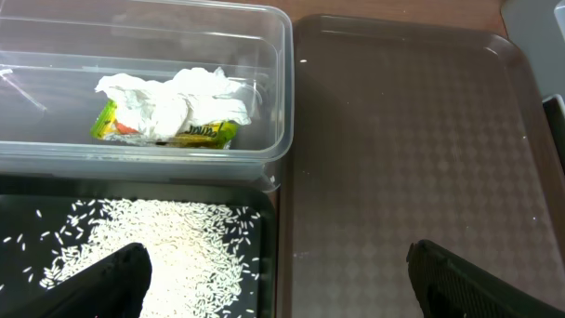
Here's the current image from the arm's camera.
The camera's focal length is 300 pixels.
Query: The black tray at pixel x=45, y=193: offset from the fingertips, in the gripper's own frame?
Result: 0.210 meters left, 0.082 meters down and 0.154 meters forward
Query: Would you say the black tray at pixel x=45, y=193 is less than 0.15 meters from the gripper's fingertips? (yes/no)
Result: no
